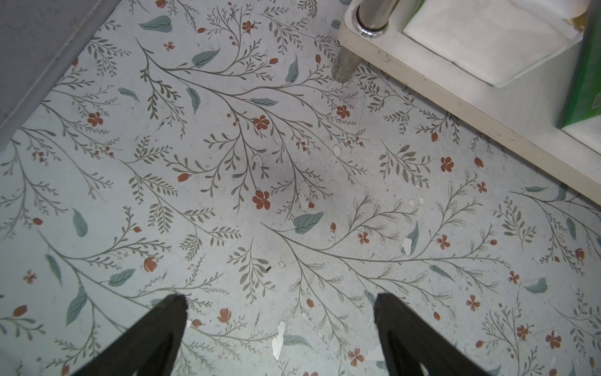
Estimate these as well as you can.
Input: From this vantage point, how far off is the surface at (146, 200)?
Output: Looks like 0.199 m.
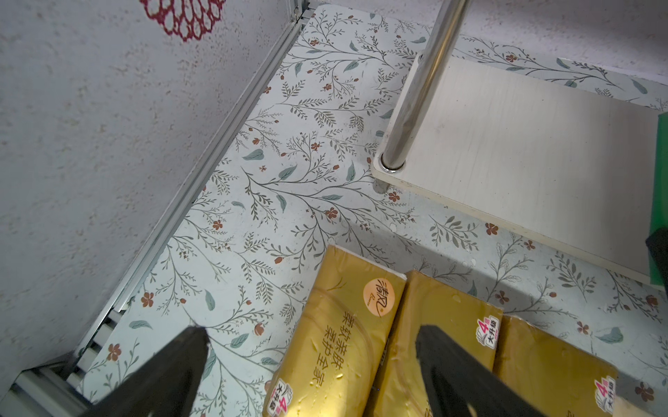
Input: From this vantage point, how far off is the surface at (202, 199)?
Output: Looks like 0.345 m.
